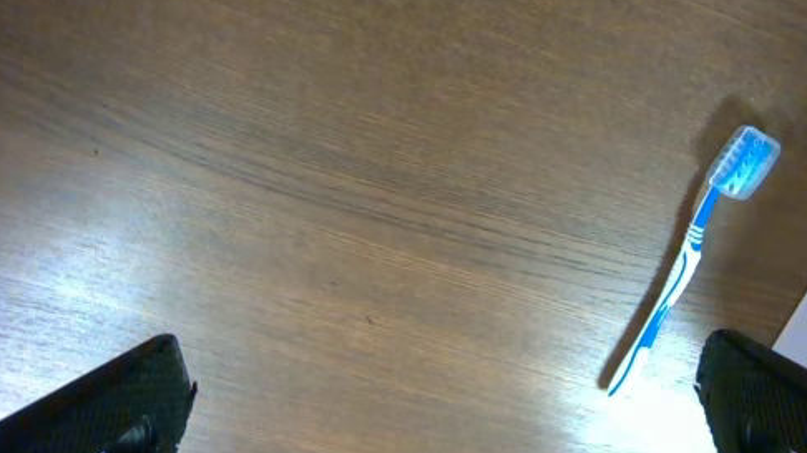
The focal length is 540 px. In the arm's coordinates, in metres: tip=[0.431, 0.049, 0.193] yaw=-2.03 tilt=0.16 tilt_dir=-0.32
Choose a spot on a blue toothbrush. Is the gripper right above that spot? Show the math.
Blue toothbrush: at (749, 153)
Where the gripper would land: (457, 123)
Offset right in the image ~ 0.152 m
Offset up in the image ~ -0.011 m
Image right, in the arm's axes = (cos(yaw), sin(yaw)) = (cos(-2.03), sin(-2.03)) = (-0.443, -0.896)
Image up, in the arm's axes = (-sin(yaw), cos(yaw)) = (0.896, -0.443)
Move = offset right * image right + offset up * image up = 0.152 * (-0.443, -0.896) + (-0.011) * (0.896, -0.443) = (-0.077, -0.131) m
Target = tip + move = (0.431, 0.049) + (-0.077, -0.131) = (0.354, -0.082) m
Length of the move = sqrt((-0.077)**2 + (-0.131)**2) = 0.152 m
Lined up (within 0.02 m)? 0.152 >= 0.02, so no
